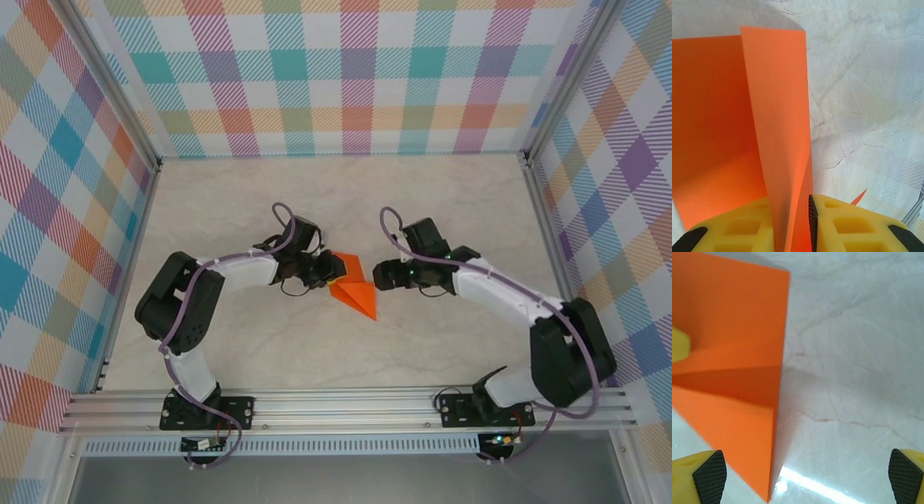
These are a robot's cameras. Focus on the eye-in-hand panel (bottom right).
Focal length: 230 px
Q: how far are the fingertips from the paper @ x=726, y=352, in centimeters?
Measured from the fingertips, the paper @ x=726, y=352 is 11.7 centimeters away.
